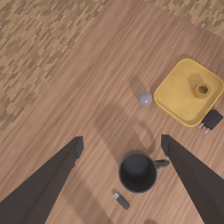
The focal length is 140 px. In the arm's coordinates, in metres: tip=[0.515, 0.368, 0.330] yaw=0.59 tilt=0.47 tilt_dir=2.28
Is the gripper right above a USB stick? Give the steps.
USB stick: pixel (121, 200)
Spot straight below the gripper: (127, 139)
Offset right in the image ≈ -0.018 m
Offset up in the image ≈ -0.149 m
Image right, in the arm's axes = (cos(yaw), sin(yaw)) = (cos(0.59), sin(0.59)) = (0.831, 0.556)
Image up, in the arm's axes = (-sin(yaw), cos(yaw)) = (-0.556, 0.831)
Move = offset right * image right + offset up * image up = -0.018 * (0.831, 0.556) + (-0.149) * (-0.556, 0.831) = (0.068, -0.134) m
New position = tip + move = (0.515, 0.368) + (0.068, -0.134) = (0.583, 0.234) m
Length of the move = sqrt(0.068^2 + (-0.134)^2) = 0.150 m
Lined up (within 0.02 m)? 0.150 >= 0.02, so no
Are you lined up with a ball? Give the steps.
Ball: pixel (144, 99)
Spot straight below the gripper: (127, 139)
Offset right in the image ≈ 0.048 m
Offset up in the image ≈ 0.103 m
Image right, in the arm's axes = (cos(yaw), sin(yaw)) = (cos(0.59), sin(0.59)) = (0.831, 0.556)
Image up, in the arm's axes = (-sin(yaw), cos(yaw)) = (-0.556, 0.831)
Move = offset right * image right + offset up * image up = 0.048 * (0.831, 0.556) + 0.103 * (-0.556, 0.831) = (-0.017, 0.112) m
New position = tip + move = (0.515, 0.368) + (-0.017, 0.112) = (0.498, 0.480) m
Length of the move = sqrt((-0.017)^2 + 0.112^2) = 0.113 m
Lined up (within 0.02 m)? 0.113 >= 0.02, so no
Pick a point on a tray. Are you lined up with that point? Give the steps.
Tray: pixel (182, 95)
Spot straight below the gripper: (127, 139)
Offset right in the image ≈ 0.157 m
Offset up in the image ≈ 0.120 m
Image right, in the arm's axes = (cos(yaw), sin(yaw)) = (cos(0.59), sin(0.59)) = (0.831, 0.556)
Image up, in the arm's axes = (-sin(yaw), cos(yaw)) = (-0.556, 0.831)
Move = offset right * image right + offset up * image up = 0.157 * (0.831, 0.556) + 0.120 * (-0.556, 0.831) = (0.064, 0.187) m
New position = tip + move = (0.515, 0.368) + (0.064, 0.187) = (0.579, 0.555) m
Length of the move = sqrt(0.064^2 + 0.187^2) = 0.198 m
Lined up (within 0.02 m)? 0.198 >= 0.02, so no
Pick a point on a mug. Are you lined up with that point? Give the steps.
Mug: pixel (139, 171)
Spot straight below the gripper: (127, 139)
Offset right in the image ≈ 0.030 m
Offset up in the image ≈ -0.081 m
Image right, in the arm's axes = (cos(yaw), sin(yaw)) = (cos(0.59), sin(0.59)) = (0.831, 0.556)
Image up, in the arm's axes = (-sin(yaw), cos(yaw)) = (-0.556, 0.831)
Move = offset right * image right + offset up * image up = 0.030 * (0.831, 0.556) + (-0.081) * (-0.556, 0.831) = (0.070, -0.051) m
New position = tip + move = (0.515, 0.368) + (0.070, -0.051) = (0.585, 0.317) m
Length of the move = sqrt(0.070^2 + (-0.051)^2) = 0.087 m
Lined up (within 0.02 m)? 0.087 >= 0.02, so no
